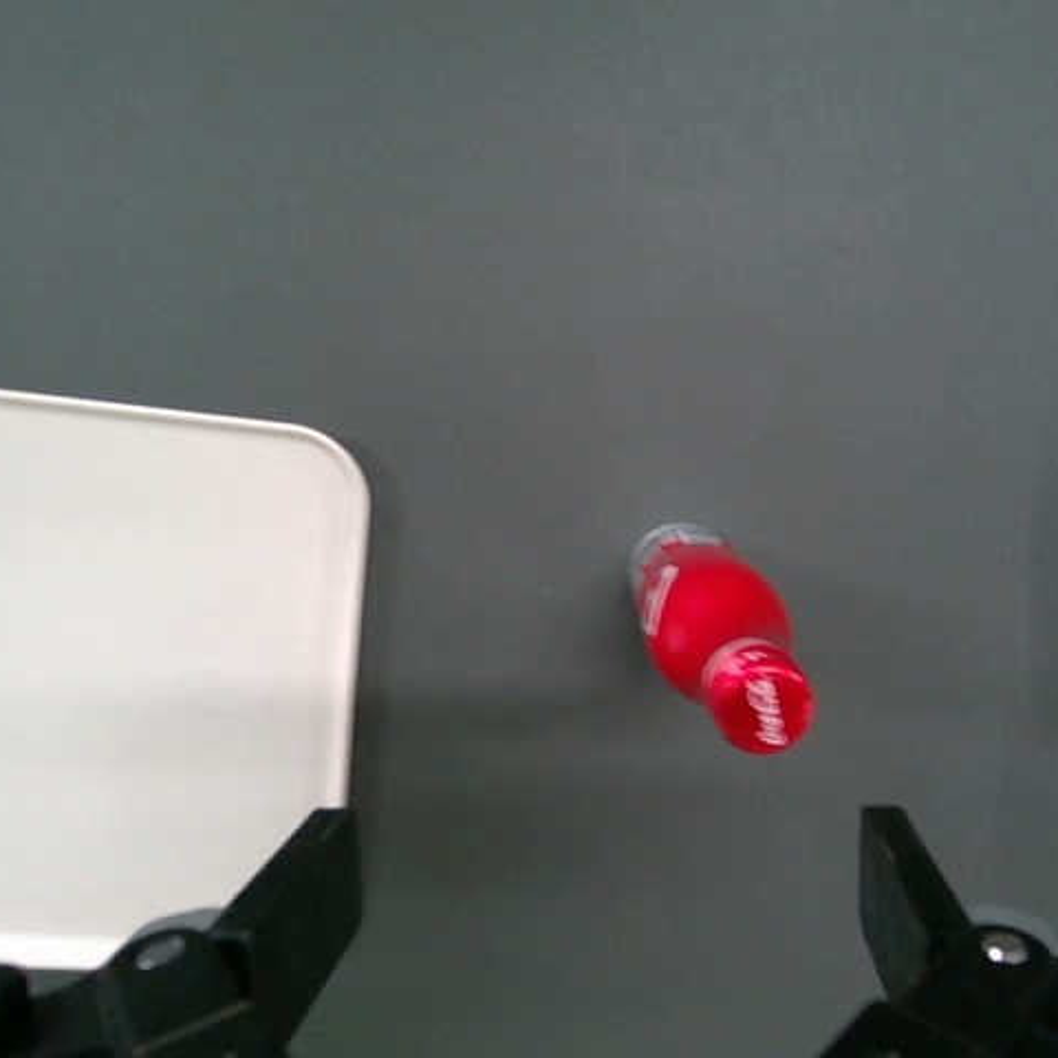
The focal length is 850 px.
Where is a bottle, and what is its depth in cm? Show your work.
Pixel: (715, 622)
Opposite edges: (672, 686), (771, 587)
Apparent size = sqrt((771 - 672)^2 + (686 - 587)^2) = 140 px
True size: about 4.7 cm
Depth = focal length * true size / apparent size = 850 * 4.7 / 140 = 28.5 cm
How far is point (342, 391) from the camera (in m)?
0.380
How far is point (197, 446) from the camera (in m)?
0.376
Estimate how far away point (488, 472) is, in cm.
39.2
